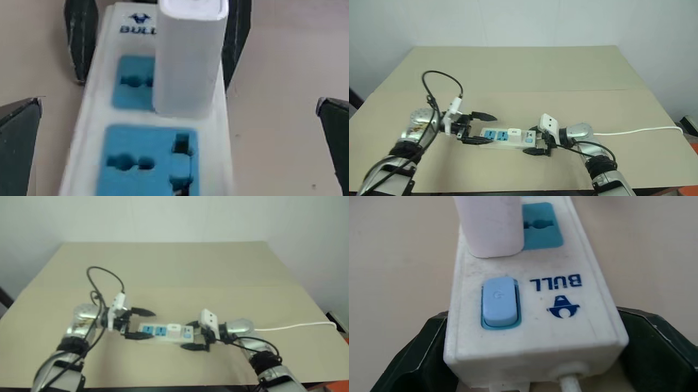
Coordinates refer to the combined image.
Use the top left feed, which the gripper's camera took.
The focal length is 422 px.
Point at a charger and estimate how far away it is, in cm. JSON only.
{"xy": [187, 44], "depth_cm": 13.4}
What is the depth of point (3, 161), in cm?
7.8
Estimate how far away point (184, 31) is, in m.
0.131
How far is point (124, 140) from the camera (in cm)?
14.7
